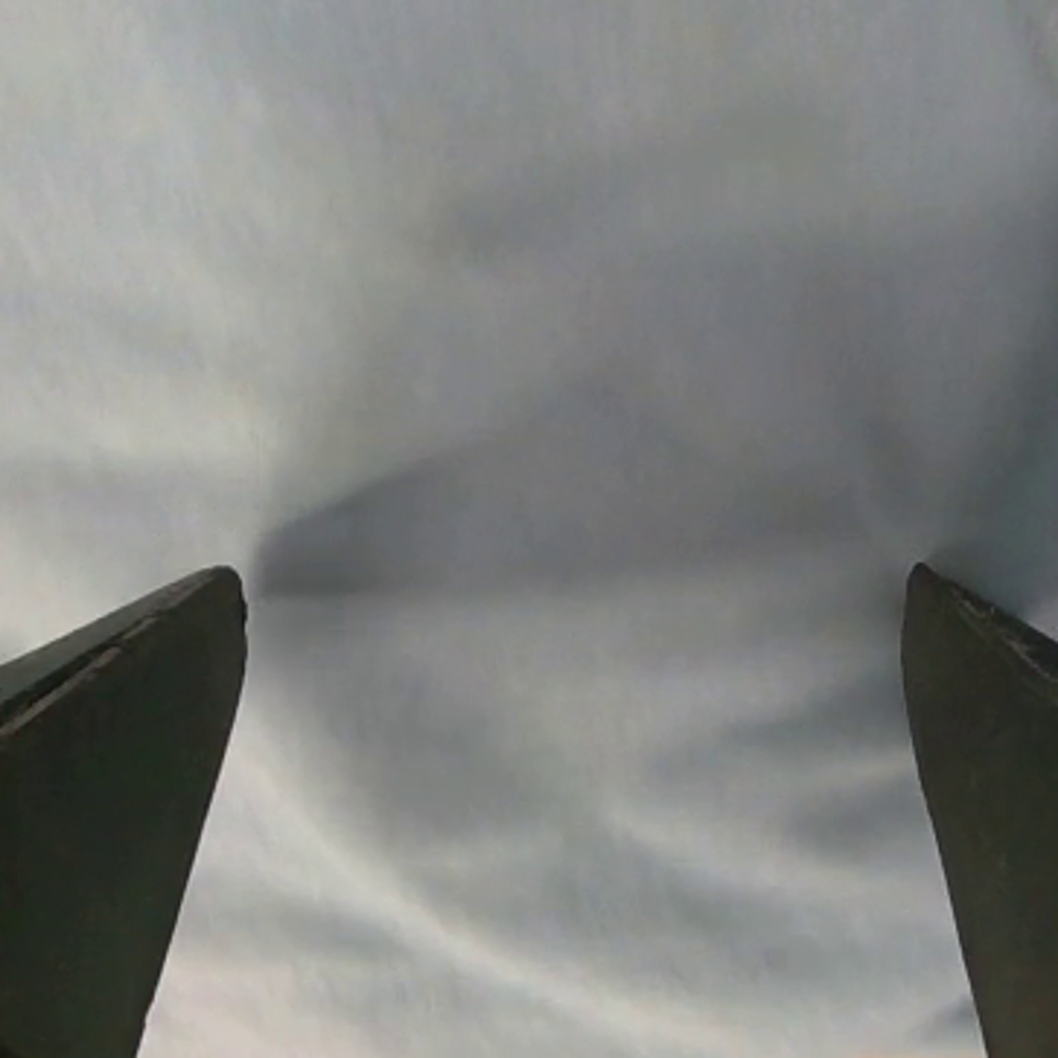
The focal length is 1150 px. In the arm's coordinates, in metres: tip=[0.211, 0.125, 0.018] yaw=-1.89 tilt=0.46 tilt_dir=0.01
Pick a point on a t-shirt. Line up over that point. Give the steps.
T-shirt: at (569, 220)
Going straight down, the gripper lands at: (582, 565)
Error right in the picture ≈ -0.001 m
Error up in the picture ≈ 0.048 m
Picture right, in the arm's axes = (cos(yaw), sin(yaw)) = (cos(-1.89), sin(-1.89)) = (-0.314, -0.949)
Picture up, in the arm's axes = (-sin(yaw), cos(yaw)) = (0.949, -0.314)
Move = error right × picture right + error up × picture up = -0.001 × (-0.314, -0.949) + 0.048 × (0.949, -0.314) = (0.046, -0.014) m
New position = tip + move = (0.211, 0.125) + (0.046, -0.014) = (0.257, 0.111) m
Distance to move = √(0.046² + (-0.014)²) = 0.048 m
Lined up already (within 0.02 m)? 0.048 ≥ 0.02, so no
